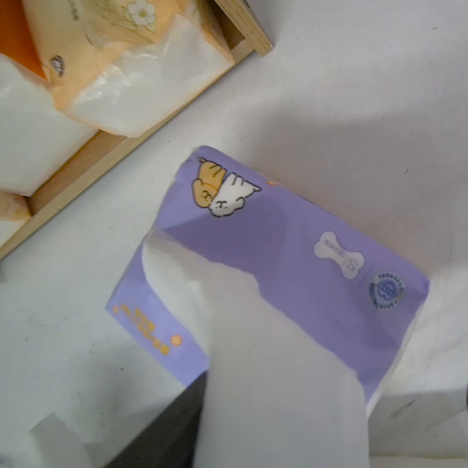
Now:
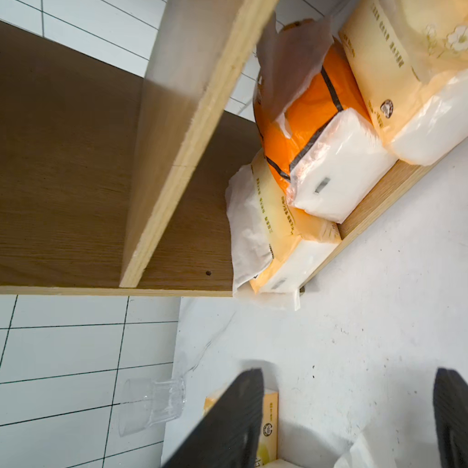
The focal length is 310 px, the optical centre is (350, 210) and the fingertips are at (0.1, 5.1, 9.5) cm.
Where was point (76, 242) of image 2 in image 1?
out of view
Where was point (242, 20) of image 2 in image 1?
out of view
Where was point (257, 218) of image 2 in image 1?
out of view
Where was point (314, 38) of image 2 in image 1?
out of view
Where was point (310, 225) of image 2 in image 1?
out of view
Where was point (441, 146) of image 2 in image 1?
[142, 119]
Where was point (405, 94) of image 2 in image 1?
[76, 55]
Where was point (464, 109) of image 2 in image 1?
[151, 86]
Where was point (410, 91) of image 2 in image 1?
[82, 53]
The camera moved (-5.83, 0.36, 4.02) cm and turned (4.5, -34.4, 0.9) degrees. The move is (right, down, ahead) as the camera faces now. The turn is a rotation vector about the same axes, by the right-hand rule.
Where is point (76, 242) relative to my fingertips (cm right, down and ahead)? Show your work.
Match in image 1: out of view, so can't triangulate
Estimated depth ~ 24.2 cm
Right of the camera ~ -21.5 cm
Down from the camera ~ 2.3 cm
From the fingertips = (right, down, depth) - fingertips = (-21.5, 2.3, 24.2) - (0.1, 5.1, 9.5) = (-21.6, -2.8, 14.7) cm
Between the fingers? no
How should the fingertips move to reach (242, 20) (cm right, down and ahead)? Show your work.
Match in image 1: out of view, so can't triangulate
Estimated depth ~ 13.3 cm
Right of the camera ~ -4.6 cm
Down from the camera ~ -7.6 cm
From the fingertips = (right, down, depth) - fingertips = (-4.6, -7.6, 13.3) - (0.1, 5.1, 9.5) = (-4.7, -12.7, 3.8) cm
Between the fingers? no
